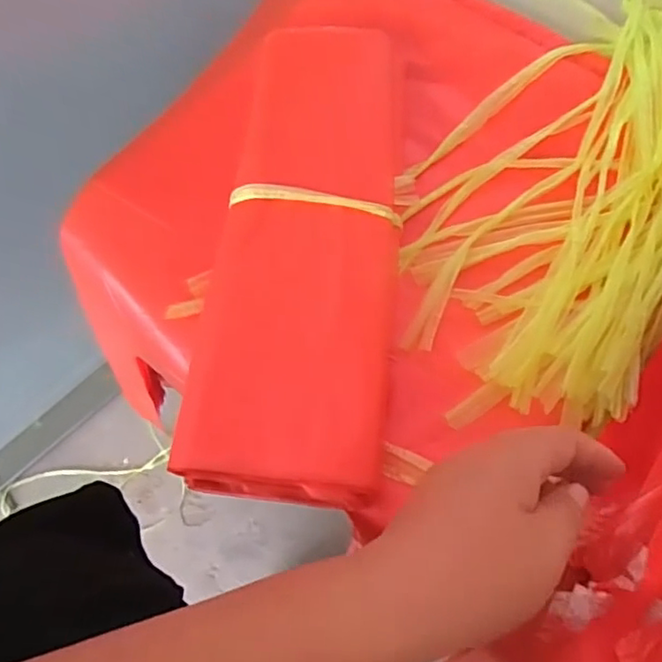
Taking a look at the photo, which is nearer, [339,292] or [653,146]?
[339,292]

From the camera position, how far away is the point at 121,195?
43.3 cm

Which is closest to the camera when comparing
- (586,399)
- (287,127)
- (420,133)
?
(586,399)

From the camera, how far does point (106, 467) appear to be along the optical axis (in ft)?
2.533

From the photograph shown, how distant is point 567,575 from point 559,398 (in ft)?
0.374

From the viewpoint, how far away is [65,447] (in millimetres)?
791

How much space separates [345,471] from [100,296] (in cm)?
23.6

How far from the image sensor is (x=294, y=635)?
0.214 metres

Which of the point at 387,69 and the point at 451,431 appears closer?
the point at 451,431

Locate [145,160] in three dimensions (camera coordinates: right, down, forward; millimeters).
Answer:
(-138, -127, 441)

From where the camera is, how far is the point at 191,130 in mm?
447

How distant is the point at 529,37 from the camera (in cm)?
53.5

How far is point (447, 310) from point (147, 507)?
532 mm

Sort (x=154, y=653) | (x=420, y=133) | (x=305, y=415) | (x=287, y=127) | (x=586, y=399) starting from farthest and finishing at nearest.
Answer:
(x=420, y=133)
(x=287, y=127)
(x=586, y=399)
(x=305, y=415)
(x=154, y=653)

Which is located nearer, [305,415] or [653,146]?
[305,415]

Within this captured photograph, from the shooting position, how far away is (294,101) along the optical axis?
1.471 ft

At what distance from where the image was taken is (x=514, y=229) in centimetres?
44.6

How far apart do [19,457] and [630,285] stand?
0.757m

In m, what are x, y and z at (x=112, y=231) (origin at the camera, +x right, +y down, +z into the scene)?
(-0.158, -0.072, 0.427)

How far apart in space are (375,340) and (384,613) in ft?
0.578

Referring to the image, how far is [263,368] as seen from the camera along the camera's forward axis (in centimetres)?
34.7

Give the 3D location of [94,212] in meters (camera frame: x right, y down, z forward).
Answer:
(-0.172, -0.086, 0.431)

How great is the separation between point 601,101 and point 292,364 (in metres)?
0.345
